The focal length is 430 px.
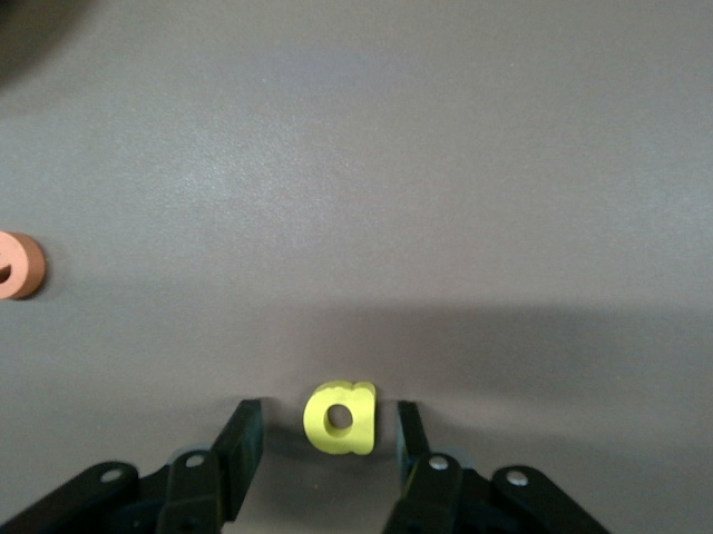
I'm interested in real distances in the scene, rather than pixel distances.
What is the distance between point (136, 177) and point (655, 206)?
18.8cm

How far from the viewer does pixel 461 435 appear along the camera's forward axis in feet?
0.513

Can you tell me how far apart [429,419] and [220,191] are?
11.4 cm

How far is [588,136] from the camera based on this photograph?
0.150m

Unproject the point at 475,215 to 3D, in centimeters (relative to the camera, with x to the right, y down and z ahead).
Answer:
(4.1, -1.9, 15.4)

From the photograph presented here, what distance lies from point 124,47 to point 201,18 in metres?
0.031

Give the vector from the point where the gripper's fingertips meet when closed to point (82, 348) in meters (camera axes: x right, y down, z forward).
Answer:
(-0.095, -0.029, 0.001)

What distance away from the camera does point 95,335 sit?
6.45 inches

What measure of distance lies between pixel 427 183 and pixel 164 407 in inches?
5.10

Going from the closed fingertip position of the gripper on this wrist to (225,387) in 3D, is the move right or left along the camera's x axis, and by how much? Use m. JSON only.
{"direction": "left", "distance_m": 0.039}

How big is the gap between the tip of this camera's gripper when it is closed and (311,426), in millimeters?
12

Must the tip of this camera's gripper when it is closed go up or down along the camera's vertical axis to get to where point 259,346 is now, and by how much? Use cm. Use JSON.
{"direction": "up", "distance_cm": 3.1}

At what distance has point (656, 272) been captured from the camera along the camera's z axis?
0.150 m

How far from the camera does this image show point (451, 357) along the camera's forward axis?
0.156 m

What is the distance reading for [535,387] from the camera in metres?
0.154

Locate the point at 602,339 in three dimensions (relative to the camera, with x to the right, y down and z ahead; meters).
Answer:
(0.086, 0.025, 0.152)

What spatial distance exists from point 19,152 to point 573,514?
0.703 ft

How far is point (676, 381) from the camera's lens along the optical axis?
15.1 centimetres

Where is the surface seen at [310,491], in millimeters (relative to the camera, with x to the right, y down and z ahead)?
(-18, 84, 161)

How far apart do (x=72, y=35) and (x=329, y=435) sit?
0.177 m

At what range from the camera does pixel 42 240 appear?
16.4 cm

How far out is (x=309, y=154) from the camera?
0.157 m
